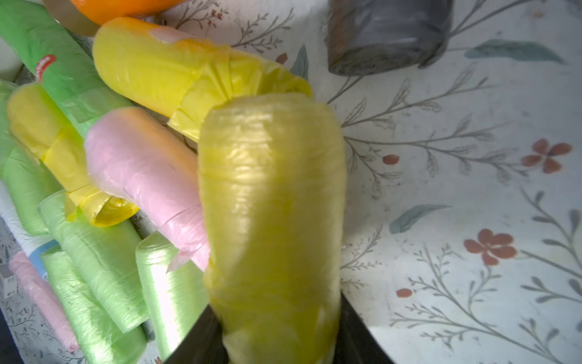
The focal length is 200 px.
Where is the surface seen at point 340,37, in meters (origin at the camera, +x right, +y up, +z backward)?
(0.025, 0.056, -0.086)

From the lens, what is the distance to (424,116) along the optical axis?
0.107 meters

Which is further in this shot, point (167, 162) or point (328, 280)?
point (167, 162)

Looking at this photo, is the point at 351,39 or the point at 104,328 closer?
the point at 351,39

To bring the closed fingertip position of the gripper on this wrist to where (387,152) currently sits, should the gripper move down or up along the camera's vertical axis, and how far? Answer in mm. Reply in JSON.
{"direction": "up", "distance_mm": 65}

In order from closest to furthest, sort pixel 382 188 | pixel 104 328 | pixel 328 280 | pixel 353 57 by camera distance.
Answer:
pixel 328 280 < pixel 353 57 < pixel 382 188 < pixel 104 328

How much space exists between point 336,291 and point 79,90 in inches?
8.35

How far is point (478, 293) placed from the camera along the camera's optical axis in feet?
0.369

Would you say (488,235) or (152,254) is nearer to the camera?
(488,235)

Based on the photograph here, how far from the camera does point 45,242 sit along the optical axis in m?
0.233

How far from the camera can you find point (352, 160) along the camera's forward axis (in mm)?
125

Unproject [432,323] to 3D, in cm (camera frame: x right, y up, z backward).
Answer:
(9.2, -8.2, -12.4)

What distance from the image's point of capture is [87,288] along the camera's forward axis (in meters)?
0.206

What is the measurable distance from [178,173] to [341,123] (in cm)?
10.6

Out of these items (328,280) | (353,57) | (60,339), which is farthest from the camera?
(60,339)

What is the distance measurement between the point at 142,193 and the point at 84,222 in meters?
0.103

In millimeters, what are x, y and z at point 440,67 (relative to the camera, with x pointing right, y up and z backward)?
(79, 52, -102)

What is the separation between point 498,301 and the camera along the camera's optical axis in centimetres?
11.0

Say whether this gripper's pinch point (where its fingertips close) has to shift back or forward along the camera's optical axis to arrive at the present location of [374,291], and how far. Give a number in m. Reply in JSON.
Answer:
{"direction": "forward", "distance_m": 0.039}

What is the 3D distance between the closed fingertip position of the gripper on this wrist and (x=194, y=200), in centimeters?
7.1

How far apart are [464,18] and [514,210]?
8.9 centimetres

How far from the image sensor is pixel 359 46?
0.083 meters

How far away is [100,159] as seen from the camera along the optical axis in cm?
13.9

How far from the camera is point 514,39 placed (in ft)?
0.297

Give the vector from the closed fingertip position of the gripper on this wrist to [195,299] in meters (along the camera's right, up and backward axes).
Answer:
(-0.067, -0.036, -0.062)

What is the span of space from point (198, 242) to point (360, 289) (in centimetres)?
10.9

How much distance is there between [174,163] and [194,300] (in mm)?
99
